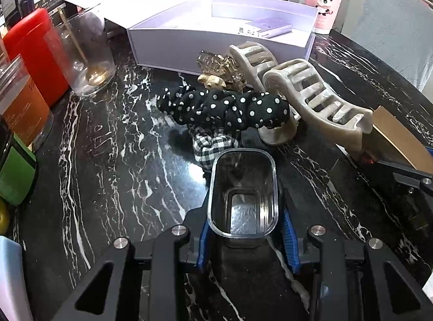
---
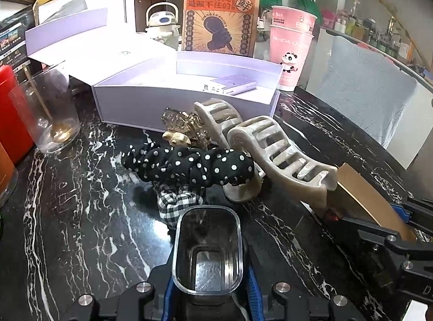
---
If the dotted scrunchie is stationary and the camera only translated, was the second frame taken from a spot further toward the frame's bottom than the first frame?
no
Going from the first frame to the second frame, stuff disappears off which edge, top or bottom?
bottom
